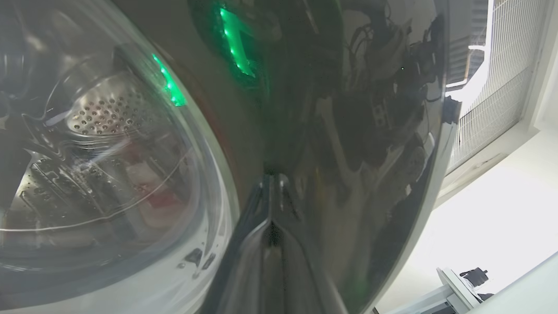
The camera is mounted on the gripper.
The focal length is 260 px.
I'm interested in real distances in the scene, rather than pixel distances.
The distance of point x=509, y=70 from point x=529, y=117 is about 86 cm.
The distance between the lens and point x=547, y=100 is 216 cm.
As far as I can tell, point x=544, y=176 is 216 cm from the camera.
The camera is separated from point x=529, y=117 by 243 cm.
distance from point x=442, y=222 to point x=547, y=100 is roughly 141 cm
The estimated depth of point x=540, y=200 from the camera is 208 cm.
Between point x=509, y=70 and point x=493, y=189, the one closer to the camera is point x=509, y=70.
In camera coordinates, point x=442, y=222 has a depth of 240 cm.
